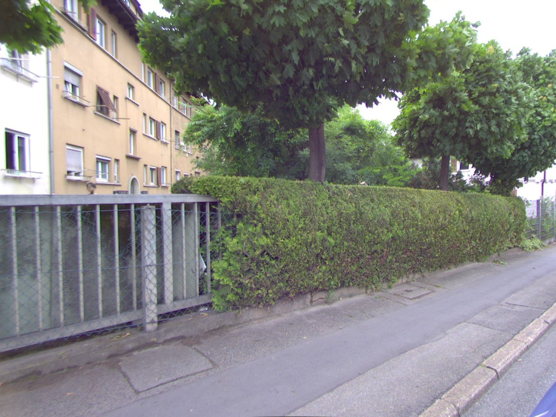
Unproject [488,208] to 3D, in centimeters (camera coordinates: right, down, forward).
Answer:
(501, 0, 797)

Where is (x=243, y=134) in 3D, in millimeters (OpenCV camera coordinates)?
(-1296, -2699, 13175)

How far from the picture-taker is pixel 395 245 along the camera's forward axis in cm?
552

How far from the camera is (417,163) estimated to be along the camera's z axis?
13.4 meters

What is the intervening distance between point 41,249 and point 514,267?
8.51 m

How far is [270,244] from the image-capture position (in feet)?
12.6

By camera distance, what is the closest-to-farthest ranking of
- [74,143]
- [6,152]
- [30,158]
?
[30,158], [6,152], [74,143]

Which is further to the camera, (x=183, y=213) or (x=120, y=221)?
(x=183, y=213)

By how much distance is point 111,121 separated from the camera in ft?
54.9

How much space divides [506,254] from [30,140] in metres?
14.7

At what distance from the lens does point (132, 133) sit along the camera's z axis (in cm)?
1947

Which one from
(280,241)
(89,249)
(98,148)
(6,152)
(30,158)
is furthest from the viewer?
(98,148)

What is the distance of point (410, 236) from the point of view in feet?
18.8

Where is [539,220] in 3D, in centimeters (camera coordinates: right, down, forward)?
(962, 43, 1221)

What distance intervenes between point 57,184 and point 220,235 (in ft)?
38.0

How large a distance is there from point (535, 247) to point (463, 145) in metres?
6.38

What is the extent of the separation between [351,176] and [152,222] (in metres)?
9.39

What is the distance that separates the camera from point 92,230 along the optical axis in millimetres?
3086

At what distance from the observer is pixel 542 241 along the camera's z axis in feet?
38.7

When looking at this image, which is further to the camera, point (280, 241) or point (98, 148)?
point (98, 148)

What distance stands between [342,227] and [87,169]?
13.4 metres

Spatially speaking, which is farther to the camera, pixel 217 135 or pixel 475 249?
pixel 217 135

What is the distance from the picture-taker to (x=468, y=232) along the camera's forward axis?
7270 mm
